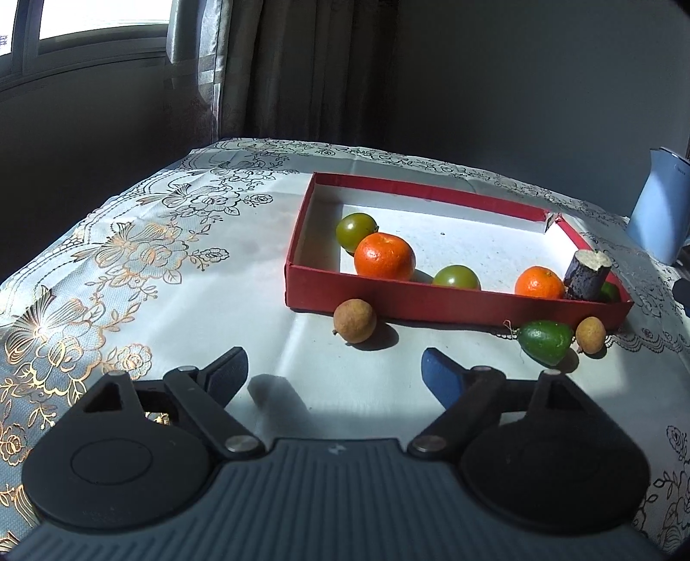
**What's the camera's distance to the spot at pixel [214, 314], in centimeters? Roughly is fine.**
20 cm

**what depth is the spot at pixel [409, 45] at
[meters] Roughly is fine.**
1.04 m

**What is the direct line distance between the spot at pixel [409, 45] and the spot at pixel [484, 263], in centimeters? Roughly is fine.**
120 cm

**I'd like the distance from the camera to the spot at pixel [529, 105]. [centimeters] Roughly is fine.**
97 cm

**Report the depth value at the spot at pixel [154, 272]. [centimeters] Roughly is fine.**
22 cm

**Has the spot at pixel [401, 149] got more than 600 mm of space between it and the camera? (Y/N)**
Y

